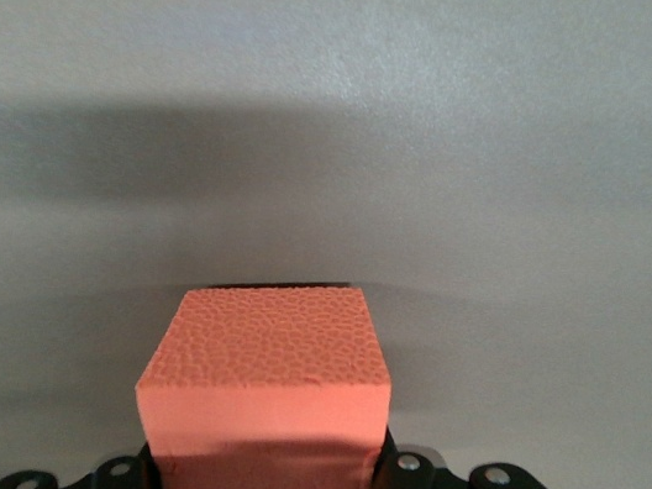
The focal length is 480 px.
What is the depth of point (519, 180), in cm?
15.8
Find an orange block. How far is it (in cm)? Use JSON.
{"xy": [262, 389], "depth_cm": 12.3}
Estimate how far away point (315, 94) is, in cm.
14.7
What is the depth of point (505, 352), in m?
0.177
